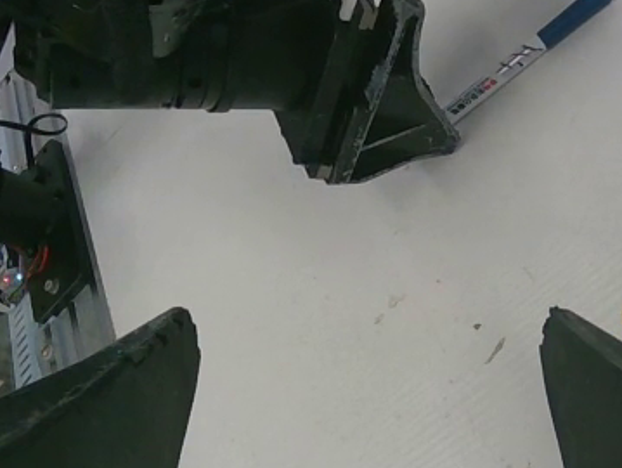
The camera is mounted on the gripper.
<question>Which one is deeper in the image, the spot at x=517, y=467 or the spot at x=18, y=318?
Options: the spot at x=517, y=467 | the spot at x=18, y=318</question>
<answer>the spot at x=18, y=318</answer>
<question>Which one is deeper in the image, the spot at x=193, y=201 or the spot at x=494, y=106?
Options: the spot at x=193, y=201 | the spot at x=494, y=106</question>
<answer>the spot at x=193, y=201</answer>
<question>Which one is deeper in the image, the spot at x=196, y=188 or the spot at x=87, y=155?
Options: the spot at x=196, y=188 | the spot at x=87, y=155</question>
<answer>the spot at x=87, y=155</answer>
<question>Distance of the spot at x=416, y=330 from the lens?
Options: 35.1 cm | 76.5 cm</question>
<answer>35.1 cm</answer>
